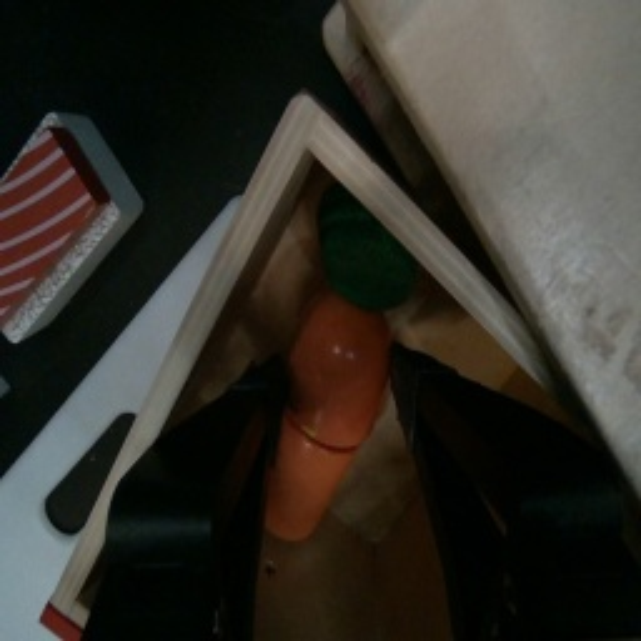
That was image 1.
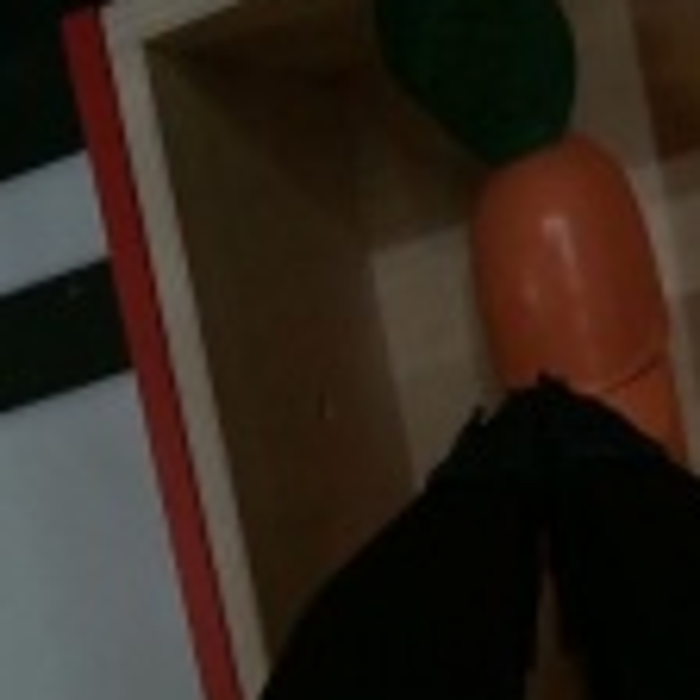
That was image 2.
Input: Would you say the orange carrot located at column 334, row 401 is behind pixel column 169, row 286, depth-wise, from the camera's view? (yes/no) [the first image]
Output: no
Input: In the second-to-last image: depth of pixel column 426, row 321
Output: 16.5 cm
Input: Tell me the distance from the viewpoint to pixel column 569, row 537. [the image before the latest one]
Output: 7.1 cm
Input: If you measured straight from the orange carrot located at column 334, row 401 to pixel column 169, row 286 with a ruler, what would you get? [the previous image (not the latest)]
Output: 9.2 cm
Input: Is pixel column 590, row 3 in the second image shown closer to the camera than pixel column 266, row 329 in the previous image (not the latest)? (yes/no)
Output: no
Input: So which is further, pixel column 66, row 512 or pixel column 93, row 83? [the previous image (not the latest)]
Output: pixel column 66, row 512
